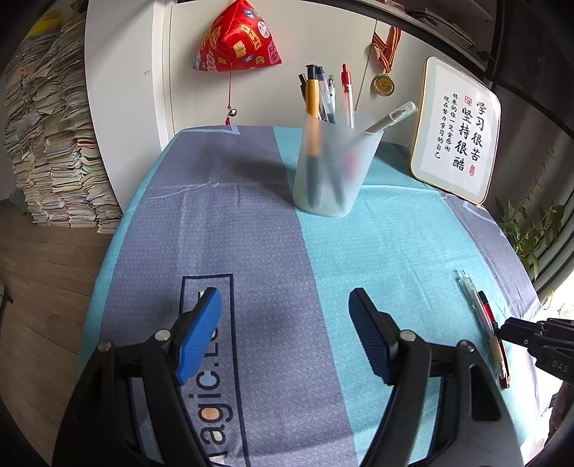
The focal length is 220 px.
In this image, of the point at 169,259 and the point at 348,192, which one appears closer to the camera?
the point at 169,259

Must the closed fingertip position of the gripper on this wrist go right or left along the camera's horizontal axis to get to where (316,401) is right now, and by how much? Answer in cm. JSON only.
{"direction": "right", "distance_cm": 1.7}

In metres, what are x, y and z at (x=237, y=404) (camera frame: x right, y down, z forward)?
(-0.030, 0.100, 0.099)

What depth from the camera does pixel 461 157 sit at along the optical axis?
0.932ft

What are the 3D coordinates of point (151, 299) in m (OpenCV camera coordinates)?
(-0.101, 0.047, 0.134)

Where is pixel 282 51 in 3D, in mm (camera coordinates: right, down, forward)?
(-14, -453, 407)

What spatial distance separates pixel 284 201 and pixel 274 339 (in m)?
0.139

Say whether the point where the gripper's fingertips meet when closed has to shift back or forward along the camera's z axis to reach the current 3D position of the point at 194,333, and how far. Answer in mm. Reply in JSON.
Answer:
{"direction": "back", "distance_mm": 53}

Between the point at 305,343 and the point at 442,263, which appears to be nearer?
the point at 305,343

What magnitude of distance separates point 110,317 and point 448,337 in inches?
10.82

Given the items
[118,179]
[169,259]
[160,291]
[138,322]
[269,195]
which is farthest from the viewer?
[118,179]

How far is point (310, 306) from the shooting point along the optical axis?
0.503 feet

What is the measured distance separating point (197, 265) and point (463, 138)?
1.457ft

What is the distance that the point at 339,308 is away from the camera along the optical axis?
15.5 centimetres

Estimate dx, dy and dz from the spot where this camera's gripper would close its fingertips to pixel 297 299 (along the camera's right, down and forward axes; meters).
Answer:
(0.007, 0.012, 0.025)

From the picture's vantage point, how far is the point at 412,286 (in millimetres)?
175

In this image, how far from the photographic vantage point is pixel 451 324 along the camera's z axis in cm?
14.8

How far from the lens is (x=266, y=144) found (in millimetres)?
314

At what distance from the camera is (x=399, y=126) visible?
575 millimetres

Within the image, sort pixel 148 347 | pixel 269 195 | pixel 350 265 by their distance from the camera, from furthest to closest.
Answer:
pixel 269 195, pixel 350 265, pixel 148 347

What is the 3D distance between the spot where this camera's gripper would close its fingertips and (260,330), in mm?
35

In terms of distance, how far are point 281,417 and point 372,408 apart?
6.0 cm

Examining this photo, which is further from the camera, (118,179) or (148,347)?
(118,179)

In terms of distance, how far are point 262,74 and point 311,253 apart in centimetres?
50.5

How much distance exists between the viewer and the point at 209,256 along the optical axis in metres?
0.169

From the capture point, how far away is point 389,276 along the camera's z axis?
0.179 metres
